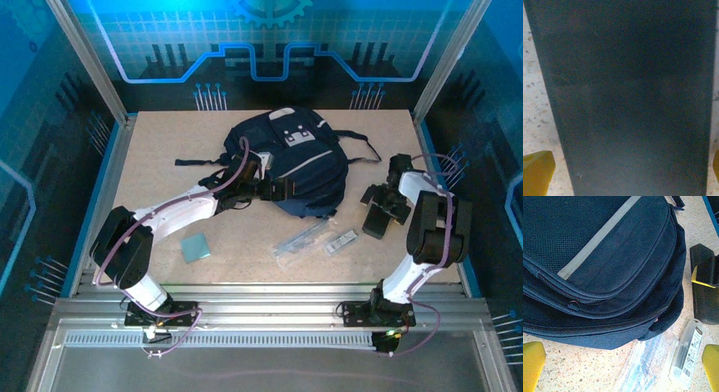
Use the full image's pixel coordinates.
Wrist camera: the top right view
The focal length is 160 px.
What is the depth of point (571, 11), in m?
0.078
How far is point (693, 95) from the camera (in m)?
0.086
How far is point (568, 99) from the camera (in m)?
0.093
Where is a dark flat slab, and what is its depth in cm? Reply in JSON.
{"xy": [630, 89], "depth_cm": 8.7}
